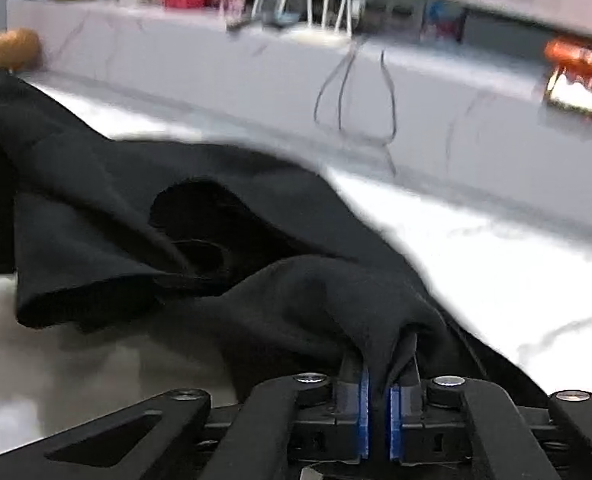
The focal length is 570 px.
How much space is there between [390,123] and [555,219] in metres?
0.51

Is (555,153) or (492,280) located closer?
(492,280)

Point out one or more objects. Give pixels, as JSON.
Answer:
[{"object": "black garment", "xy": [140, 224]}]

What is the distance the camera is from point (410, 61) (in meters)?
1.47

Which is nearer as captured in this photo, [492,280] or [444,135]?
[492,280]

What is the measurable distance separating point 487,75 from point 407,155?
310 mm

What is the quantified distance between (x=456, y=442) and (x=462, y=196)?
1.44 m

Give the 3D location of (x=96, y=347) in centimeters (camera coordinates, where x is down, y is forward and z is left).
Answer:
(6.5, 33.0, 12.2)

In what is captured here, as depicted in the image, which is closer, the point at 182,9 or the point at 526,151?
the point at 526,151

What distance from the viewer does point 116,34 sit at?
6.316 feet

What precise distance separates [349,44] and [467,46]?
35.8cm

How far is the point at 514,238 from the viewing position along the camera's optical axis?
1.599 feet

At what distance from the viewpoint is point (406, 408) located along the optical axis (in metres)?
0.10

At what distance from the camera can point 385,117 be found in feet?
5.00

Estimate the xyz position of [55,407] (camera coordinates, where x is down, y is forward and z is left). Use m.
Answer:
(0.091, 0.288, 0.135)

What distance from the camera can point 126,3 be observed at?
2014 mm

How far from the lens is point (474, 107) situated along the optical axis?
1378 millimetres

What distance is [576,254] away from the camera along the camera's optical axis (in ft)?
1.54
